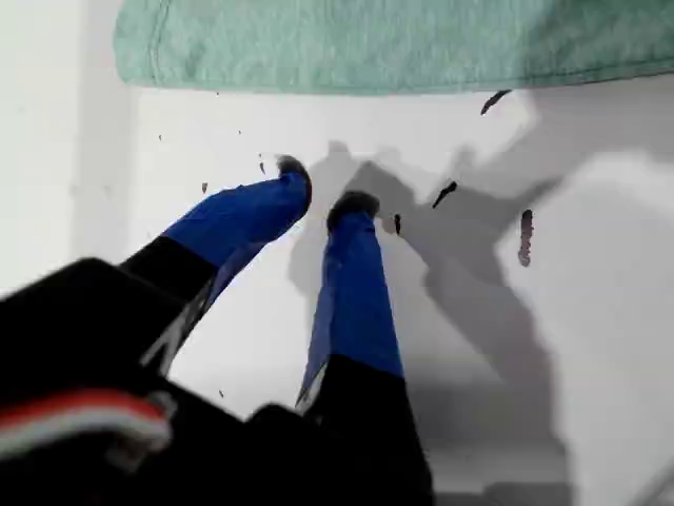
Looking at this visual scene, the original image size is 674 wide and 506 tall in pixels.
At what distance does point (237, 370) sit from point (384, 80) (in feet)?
0.413

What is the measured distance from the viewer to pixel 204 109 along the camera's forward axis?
0.186 metres

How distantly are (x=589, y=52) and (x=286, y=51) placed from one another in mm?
89

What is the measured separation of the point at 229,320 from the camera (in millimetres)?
207

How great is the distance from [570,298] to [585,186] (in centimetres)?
3.2

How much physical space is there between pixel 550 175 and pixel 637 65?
0.032 metres

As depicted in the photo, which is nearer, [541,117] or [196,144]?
[541,117]

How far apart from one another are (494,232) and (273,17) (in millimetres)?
98

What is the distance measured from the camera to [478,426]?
0.568 feet

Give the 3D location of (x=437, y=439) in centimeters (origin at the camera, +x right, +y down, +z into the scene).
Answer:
(3.7, 6.5, 18.3)

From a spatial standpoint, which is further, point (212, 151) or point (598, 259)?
point (212, 151)

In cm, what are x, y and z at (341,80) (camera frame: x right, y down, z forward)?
(0.2, -5.4, 16.3)

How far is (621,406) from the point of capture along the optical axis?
0.146 meters

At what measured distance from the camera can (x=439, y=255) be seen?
0.537 ft

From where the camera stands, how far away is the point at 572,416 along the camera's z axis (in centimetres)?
15.5

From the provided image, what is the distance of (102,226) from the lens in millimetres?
220

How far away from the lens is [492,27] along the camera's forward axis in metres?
0.138

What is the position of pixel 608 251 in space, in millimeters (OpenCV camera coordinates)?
(72, -1, 138)

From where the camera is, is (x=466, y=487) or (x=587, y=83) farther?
(x=466, y=487)

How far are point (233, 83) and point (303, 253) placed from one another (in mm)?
64

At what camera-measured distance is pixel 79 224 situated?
22.6 cm
